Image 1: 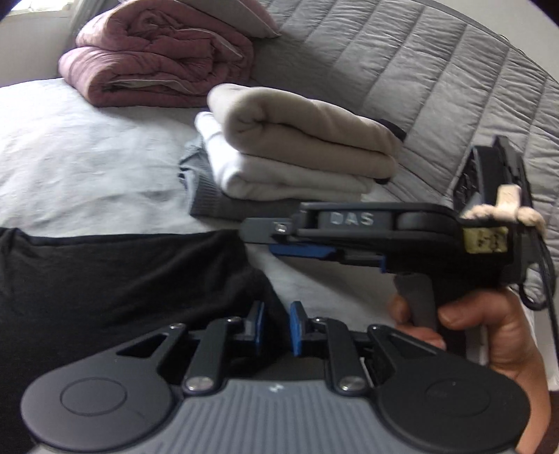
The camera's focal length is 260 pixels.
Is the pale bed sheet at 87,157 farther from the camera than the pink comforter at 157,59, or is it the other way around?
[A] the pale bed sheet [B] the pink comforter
[B] the pink comforter
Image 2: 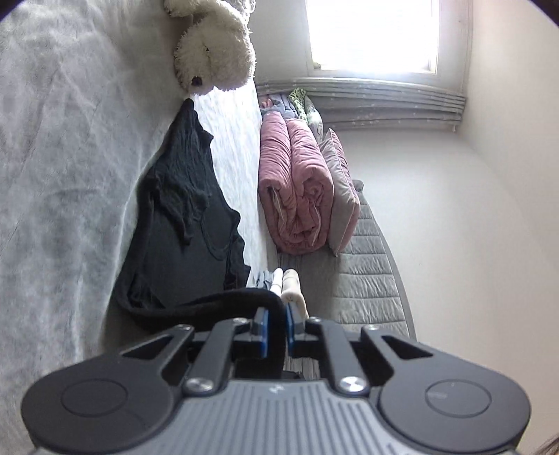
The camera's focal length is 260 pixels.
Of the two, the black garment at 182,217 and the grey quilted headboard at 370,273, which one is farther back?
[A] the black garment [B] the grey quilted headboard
[B] the grey quilted headboard
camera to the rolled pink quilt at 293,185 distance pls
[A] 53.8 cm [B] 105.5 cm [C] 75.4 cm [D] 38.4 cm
[B] 105.5 cm
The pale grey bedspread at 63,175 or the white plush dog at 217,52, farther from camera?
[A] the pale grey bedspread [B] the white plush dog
[B] the white plush dog
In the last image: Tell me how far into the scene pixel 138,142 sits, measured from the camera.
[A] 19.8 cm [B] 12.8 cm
[A] 19.8 cm
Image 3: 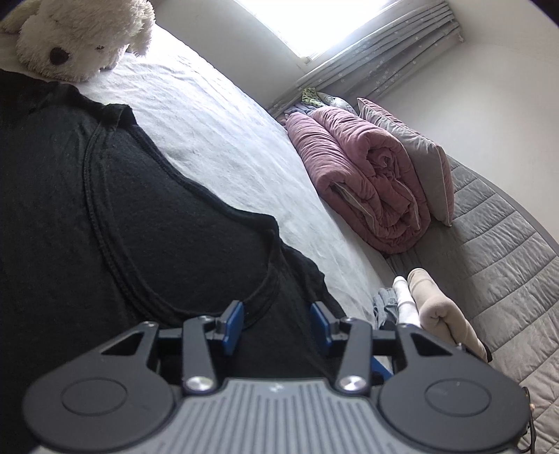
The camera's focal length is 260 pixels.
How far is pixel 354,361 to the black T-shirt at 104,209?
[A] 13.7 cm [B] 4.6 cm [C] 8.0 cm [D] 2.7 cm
[A] 13.7 cm
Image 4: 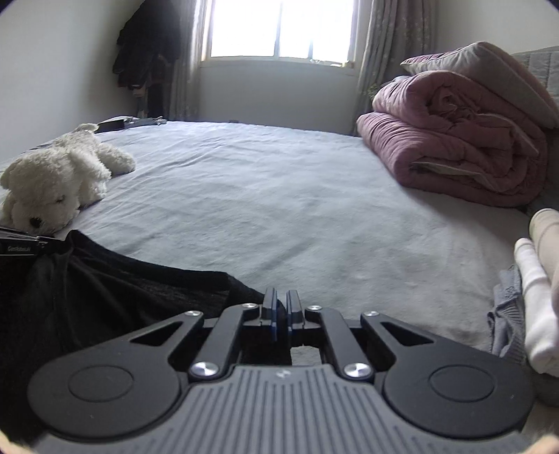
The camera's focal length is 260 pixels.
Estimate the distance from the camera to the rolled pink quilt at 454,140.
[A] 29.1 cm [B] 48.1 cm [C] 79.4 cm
[B] 48.1 cm
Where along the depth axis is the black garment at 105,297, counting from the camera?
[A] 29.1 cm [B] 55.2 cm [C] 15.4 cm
[C] 15.4 cm
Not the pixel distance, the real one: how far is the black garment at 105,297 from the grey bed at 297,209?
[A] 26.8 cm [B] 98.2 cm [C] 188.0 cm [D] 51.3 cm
[A] 26.8 cm
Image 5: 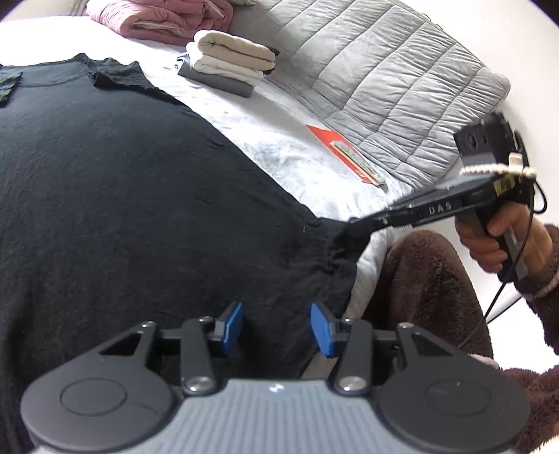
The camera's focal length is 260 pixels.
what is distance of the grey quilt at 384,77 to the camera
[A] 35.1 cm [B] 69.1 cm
[B] 69.1 cm
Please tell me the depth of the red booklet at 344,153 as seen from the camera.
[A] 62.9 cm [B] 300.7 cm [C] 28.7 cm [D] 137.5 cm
[A] 62.9 cm
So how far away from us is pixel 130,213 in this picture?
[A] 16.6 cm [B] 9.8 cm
[A] 16.6 cm
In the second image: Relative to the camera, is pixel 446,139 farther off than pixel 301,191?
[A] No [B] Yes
[B] Yes
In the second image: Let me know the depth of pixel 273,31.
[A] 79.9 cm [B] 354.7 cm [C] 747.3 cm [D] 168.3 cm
[D] 168.3 cm
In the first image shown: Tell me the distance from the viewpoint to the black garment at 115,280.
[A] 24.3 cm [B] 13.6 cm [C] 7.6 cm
[B] 13.6 cm
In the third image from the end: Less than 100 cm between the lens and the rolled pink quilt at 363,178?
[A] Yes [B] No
[A] Yes
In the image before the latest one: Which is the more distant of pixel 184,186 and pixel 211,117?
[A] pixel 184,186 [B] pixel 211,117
[B] pixel 211,117
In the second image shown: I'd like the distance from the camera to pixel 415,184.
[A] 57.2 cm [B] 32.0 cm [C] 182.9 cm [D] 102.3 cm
[C] 182.9 cm
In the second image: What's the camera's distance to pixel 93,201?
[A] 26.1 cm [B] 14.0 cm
[B] 14.0 cm
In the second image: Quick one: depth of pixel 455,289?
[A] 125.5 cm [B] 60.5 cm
[A] 125.5 cm
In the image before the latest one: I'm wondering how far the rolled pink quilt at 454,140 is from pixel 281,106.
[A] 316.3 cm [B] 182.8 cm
[B] 182.8 cm
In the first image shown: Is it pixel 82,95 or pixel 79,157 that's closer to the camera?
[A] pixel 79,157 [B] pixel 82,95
[A] pixel 79,157
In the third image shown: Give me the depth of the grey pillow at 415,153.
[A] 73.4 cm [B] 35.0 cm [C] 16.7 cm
[A] 73.4 cm
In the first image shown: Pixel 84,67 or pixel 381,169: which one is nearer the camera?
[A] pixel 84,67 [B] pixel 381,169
[B] pixel 381,169
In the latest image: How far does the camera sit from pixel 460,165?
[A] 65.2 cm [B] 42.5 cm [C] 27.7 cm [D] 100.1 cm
[A] 65.2 cm
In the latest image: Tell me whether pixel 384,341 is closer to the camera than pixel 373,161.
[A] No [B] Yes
[B] Yes
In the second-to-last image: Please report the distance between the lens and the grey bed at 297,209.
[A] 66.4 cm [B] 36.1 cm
[B] 36.1 cm
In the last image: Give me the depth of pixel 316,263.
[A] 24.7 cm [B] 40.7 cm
[A] 24.7 cm
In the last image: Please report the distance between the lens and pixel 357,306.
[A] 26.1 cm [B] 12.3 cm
[A] 26.1 cm
